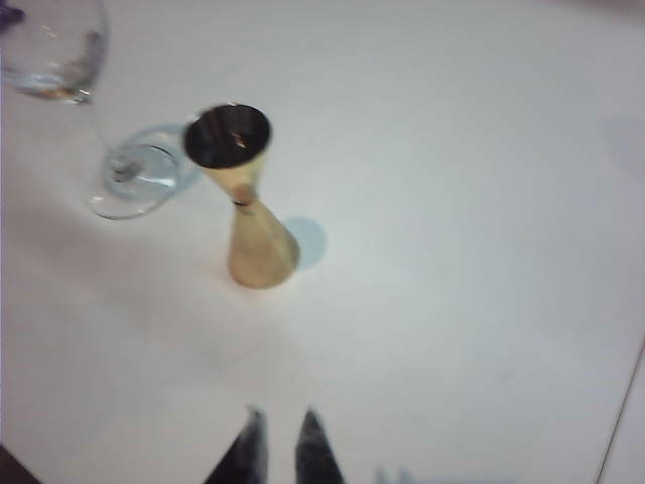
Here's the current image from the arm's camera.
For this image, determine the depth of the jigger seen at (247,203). 26.0cm.
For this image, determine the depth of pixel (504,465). 25.3cm.
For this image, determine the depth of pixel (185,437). 26.7cm.
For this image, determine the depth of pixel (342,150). 37.9cm.
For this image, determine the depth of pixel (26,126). 40.9cm.
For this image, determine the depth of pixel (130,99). 42.2cm.
